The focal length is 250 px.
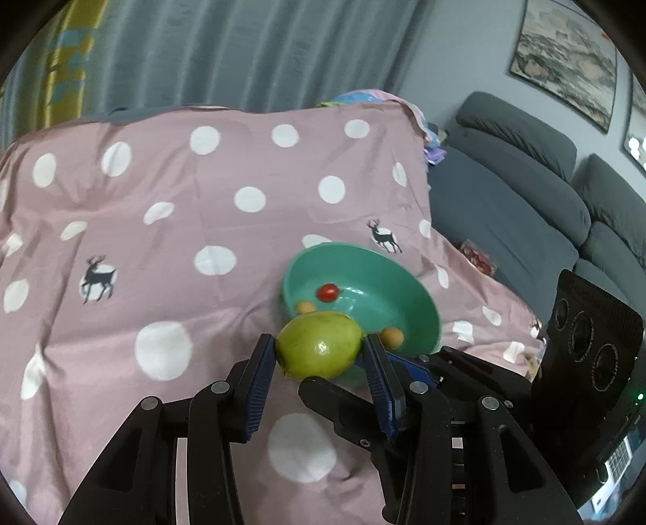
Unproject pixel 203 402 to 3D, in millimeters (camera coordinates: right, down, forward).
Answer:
(-38, 42, 67)

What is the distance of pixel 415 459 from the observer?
0.165 feet

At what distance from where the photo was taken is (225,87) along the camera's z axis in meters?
0.692

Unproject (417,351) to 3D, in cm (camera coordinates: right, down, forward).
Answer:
(12.0, 9.6, 28.3)

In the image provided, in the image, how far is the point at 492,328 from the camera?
18.26 inches

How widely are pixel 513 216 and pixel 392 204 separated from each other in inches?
16.83

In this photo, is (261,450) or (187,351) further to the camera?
(187,351)

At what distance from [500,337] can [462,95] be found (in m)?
1.088

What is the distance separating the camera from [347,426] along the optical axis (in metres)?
0.084

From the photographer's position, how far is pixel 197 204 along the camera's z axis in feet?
1.437

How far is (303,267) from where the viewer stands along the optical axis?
327 millimetres

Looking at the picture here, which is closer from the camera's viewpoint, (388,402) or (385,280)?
(388,402)

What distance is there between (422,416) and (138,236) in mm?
463

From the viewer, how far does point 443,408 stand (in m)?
0.065

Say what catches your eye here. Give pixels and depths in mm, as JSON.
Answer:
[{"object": "grey sofa", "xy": [524, 193], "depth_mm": 605}, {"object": "red cherry tomato", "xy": [327, 292], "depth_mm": 359}, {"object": "green round fruit", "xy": [319, 349], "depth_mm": 105}, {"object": "pink cloth", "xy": [202, 225], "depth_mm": 409}, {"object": "teal bowl", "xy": [419, 290], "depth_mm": 337}]

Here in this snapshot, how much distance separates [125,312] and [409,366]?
1.043 feet

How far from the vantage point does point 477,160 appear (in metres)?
0.716

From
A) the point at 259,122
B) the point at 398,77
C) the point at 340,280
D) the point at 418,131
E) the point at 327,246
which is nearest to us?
the point at 327,246
